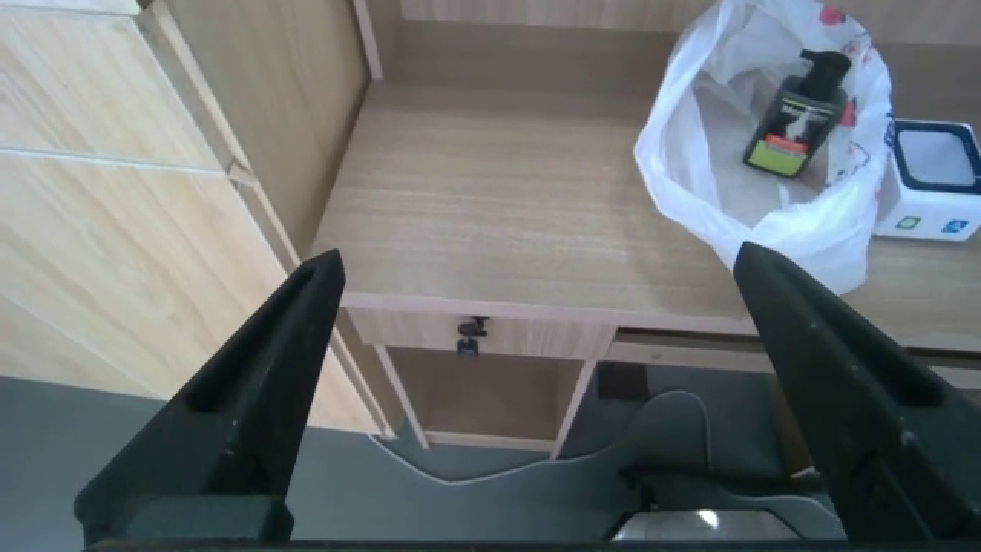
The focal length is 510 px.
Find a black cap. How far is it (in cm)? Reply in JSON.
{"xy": [833, 63], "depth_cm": 47.1}
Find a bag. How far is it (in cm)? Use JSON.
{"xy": [805, 215], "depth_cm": 41.4}
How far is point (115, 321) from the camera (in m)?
0.72
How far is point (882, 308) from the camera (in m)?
0.48
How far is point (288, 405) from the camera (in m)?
0.10
